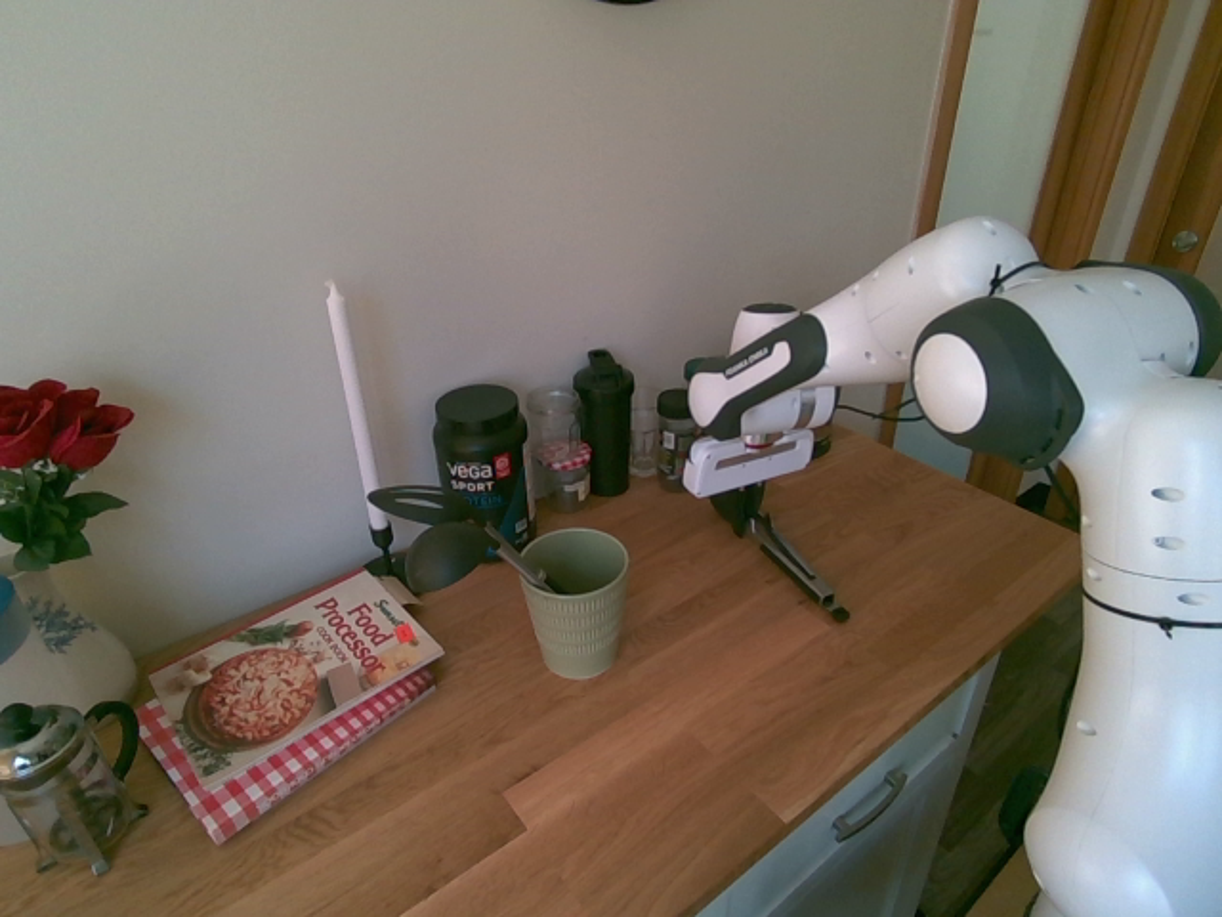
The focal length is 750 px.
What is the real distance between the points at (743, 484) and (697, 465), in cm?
9.1
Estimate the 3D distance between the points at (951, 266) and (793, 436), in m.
0.483
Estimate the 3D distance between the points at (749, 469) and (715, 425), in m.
0.202
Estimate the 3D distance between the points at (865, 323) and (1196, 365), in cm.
23.7
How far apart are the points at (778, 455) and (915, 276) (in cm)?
48.0
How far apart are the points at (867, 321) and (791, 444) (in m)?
0.413
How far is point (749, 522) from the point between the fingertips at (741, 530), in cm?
1.8
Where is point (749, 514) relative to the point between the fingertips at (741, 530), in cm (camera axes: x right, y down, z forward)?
0.9, -2.4, -1.4
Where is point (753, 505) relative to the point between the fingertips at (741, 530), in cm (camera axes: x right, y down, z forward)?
1.2, -3.9, -2.9
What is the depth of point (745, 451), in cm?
102.2
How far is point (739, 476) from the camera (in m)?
1.038
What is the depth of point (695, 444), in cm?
99.5
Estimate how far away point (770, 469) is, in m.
1.059
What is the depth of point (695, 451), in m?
1.000
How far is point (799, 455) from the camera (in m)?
1.073
